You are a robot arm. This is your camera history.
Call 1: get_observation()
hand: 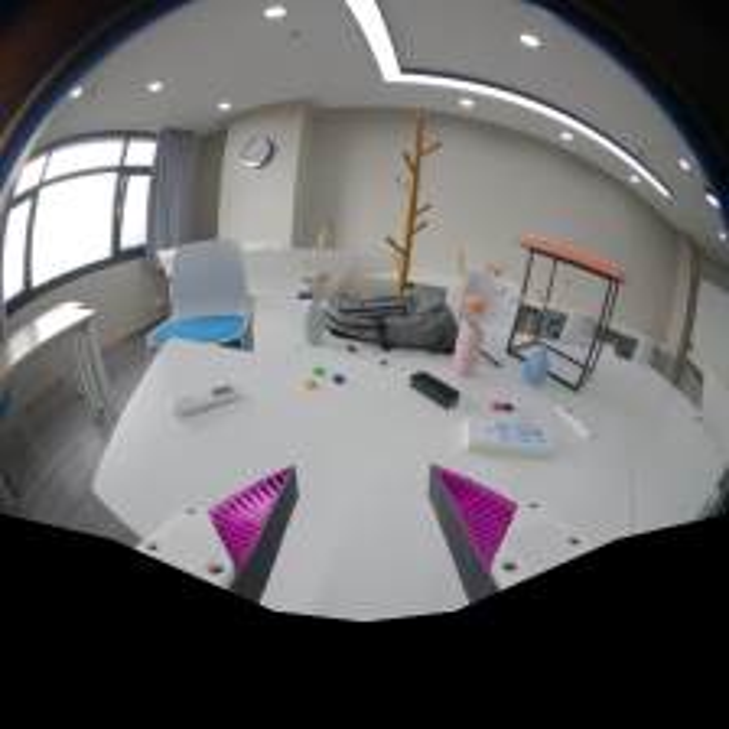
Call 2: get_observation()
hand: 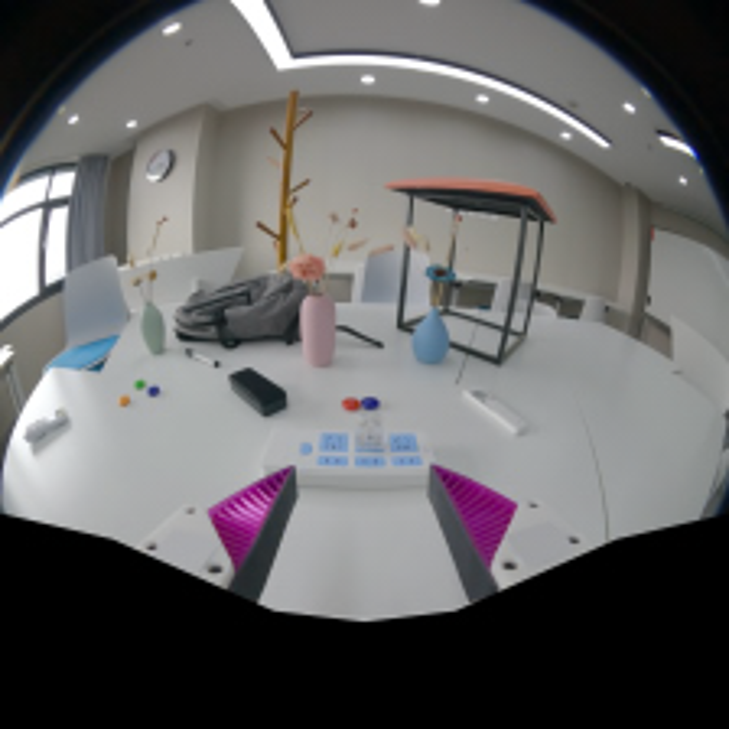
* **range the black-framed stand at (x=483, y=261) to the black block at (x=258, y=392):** 2.94 meters
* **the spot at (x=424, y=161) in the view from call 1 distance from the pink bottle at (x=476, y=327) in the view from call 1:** 2.57 meters
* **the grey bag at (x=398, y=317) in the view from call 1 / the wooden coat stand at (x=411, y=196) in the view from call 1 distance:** 0.78 meters
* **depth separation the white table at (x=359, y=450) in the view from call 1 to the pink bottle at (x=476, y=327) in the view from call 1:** 0.26 meters
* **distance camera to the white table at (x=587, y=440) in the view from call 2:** 0.39 meters
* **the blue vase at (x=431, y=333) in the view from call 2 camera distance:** 0.63 meters
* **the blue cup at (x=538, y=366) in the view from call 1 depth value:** 0.79 meters
